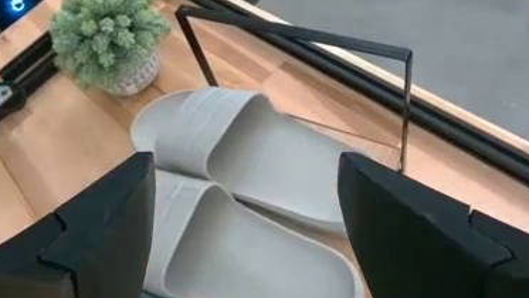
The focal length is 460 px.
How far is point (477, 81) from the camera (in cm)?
145.3
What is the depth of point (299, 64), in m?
0.563
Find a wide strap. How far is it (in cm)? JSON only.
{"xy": [190, 136], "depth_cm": 41.7}
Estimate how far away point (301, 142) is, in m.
0.437
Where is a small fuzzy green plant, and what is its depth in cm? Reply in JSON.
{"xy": [108, 26], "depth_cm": 52.7}
